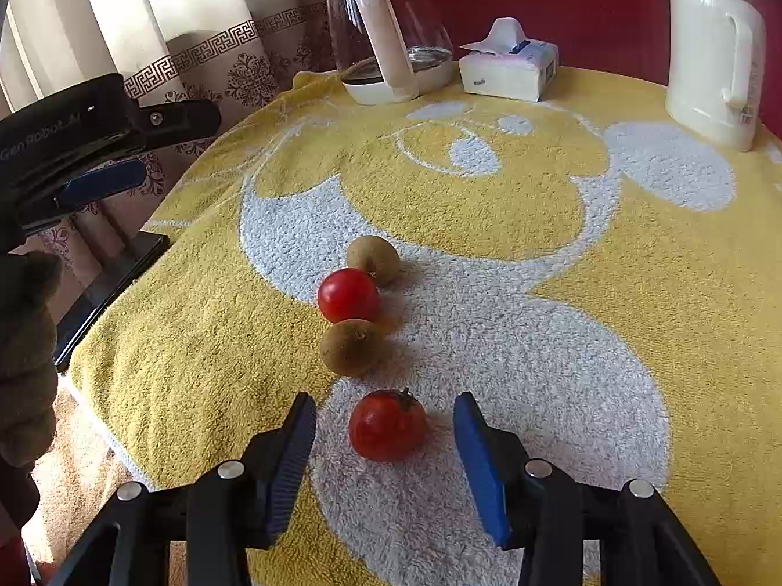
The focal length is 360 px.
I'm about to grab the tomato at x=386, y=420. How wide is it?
The span of the tomato at x=386, y=420 from edge to edge is 0.029 m.
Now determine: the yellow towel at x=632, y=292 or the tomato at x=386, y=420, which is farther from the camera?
Between the tomato at x=386, y=420 and the yellow towel at x=632, y=292, the one that lies farther from the camera is the yellow towel.
